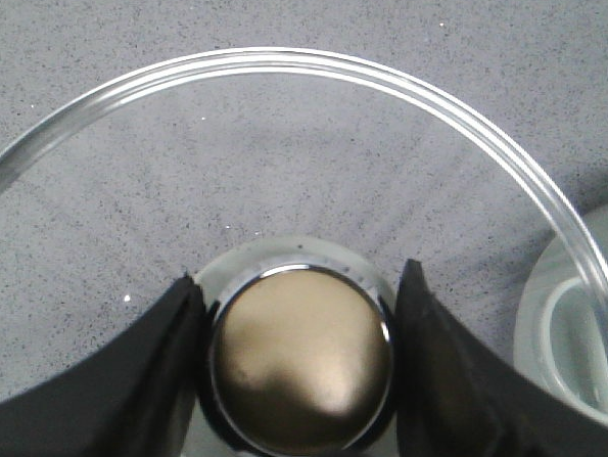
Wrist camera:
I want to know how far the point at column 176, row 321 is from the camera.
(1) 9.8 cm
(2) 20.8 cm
(1) 9.8 cm
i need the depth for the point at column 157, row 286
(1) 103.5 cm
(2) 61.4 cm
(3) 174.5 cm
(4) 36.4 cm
(4) 36.4 cm
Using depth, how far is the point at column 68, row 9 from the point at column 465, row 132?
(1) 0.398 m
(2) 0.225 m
(1) 0.398 m
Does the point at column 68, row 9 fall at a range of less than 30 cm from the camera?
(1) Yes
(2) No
(2) No
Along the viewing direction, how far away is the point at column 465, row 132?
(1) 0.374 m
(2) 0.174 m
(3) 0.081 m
(2) 0.174 m
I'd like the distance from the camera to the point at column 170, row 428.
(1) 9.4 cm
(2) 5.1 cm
(1) 9.4 cm
